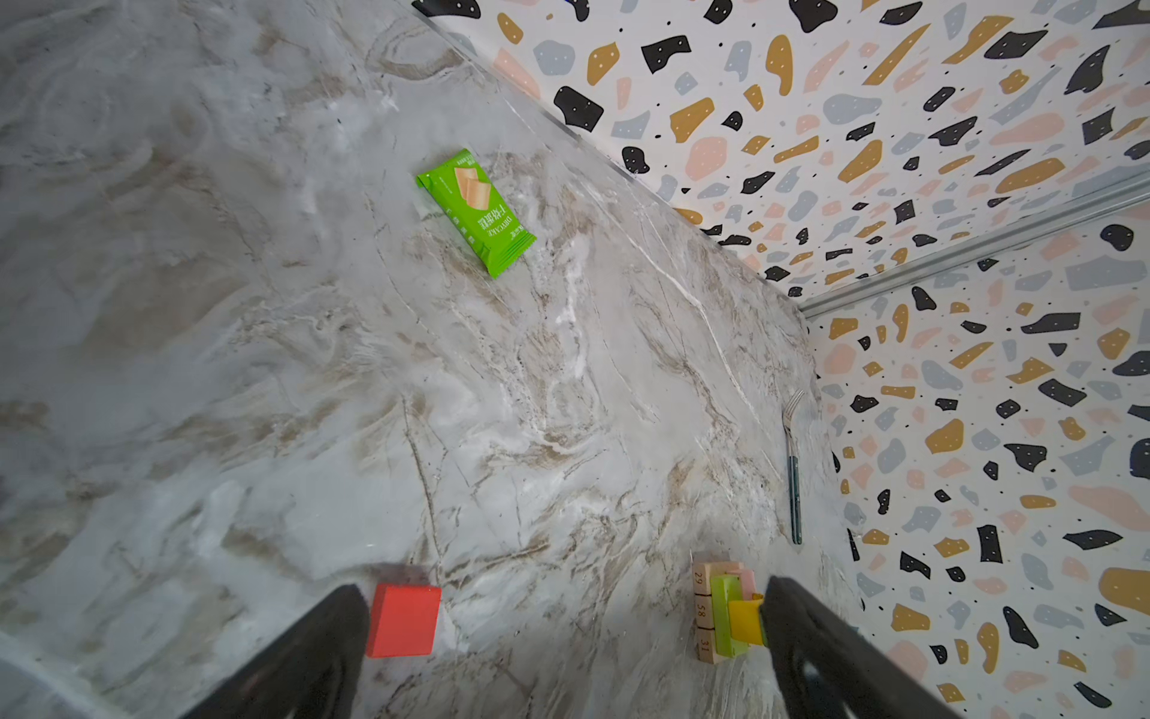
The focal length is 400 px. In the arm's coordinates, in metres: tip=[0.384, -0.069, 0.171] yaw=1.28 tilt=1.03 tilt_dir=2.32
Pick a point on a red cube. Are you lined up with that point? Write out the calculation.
Red cube: at (403, 621)
Going straight down, the gripper lands at: (359, 576)
Error right in the picture ≈ 0.021 m
Error up in the picture ≈ -0.020 m
Picture right, in the arm's axes = (cos(yaw), sin(yaw)) = (cos(1.28), sin(1.28)) = (0.287, 0.958)
Picture up, in the arm's axes = (-sin(yaw), cos(yaw)) = (-0.958, 0.287)
Move = error right * picture right + error up * picture up = 0.021 * (0.287, 0.958) + (-0.020) * (-0.958, 0.287) = (0.025, 0.014) m
Goal = tip + move = (0.384, -0.069) + (0.025, 0.014) = (0.409, -0.055) m
Length of the move = sqrt(0.025^2 + 0.014^2) = 0.029 m
Lined up (within 0.02 m)? 0.029 >= 0.02, so no
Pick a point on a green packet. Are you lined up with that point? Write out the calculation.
Green packet: at (475, 211)
Going straight down, the gripper lands at: (359, 576)
Error right in the picture ≈ 0.035 m
Error up in the picture ≈ 0.227 m
Picture right, in the arm's axes = (cos(yaw), sin(yaw)) = (cos(1.28), sin(1.28)) = (0.287, 0.958)
Picture up, in the arm's axes = (-sin(yaw), cos(yaw)) = (-0.958, 0.287)
Move = error right * picture right + error up * picture up = 0.035 * (0.287, 0.958) + 0.227 * (-0.958, 0.287) = (-0.207, 0.099) m
Goal = tip + move = (0.384, -0.069) + (-0.207, 0.099) = (0.177, 0.030) m
Length of the move = sqrt((-0.207)^2 + 0.099^2) = 0.229 m
Lined up (within 0.02 m)? 0.229 >= 0.02, so no
